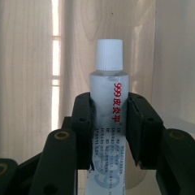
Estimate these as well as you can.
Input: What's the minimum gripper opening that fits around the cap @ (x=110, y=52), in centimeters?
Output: Close to 1.3 centimeters.
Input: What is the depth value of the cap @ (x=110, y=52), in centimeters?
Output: Around 8.9 centimeters.
